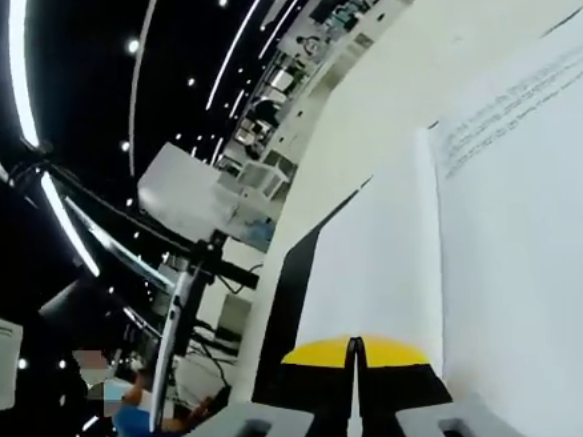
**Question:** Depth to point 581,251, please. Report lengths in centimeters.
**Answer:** 5.5 centimeters.

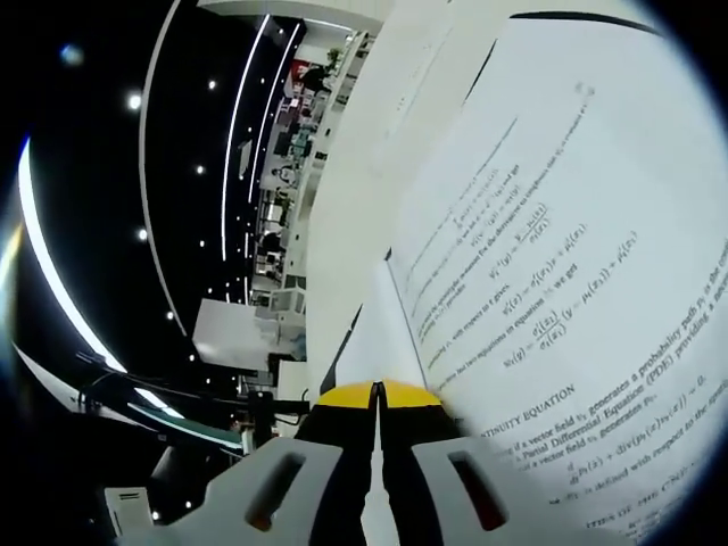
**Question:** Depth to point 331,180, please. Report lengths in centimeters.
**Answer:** 60.0 centimeters.

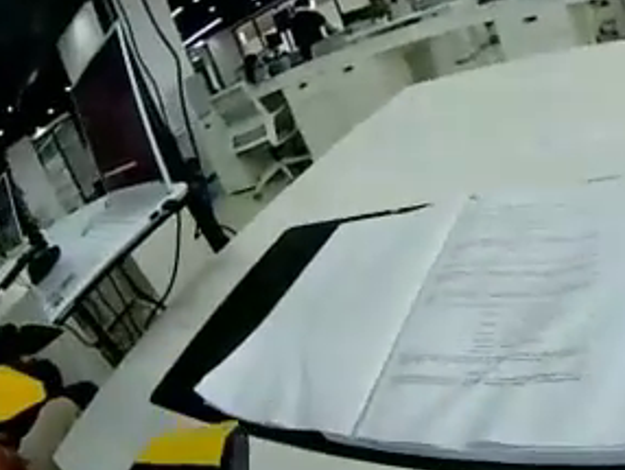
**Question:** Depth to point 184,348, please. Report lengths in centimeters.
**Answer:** 53.3 centimeters.

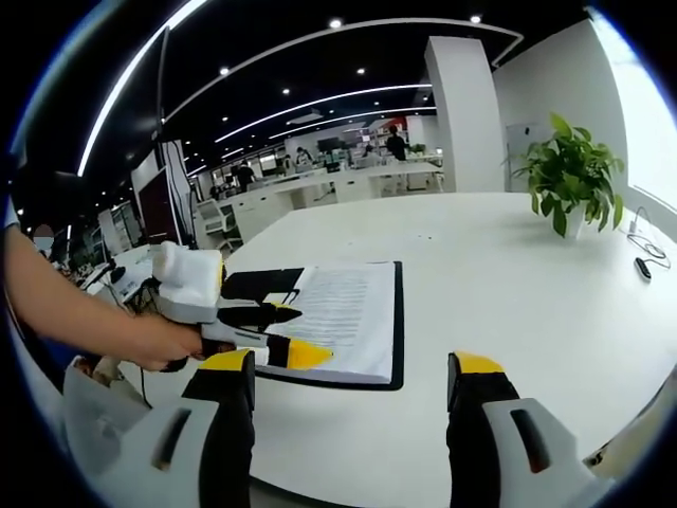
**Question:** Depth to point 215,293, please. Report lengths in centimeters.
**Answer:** 18.1 centimeters.

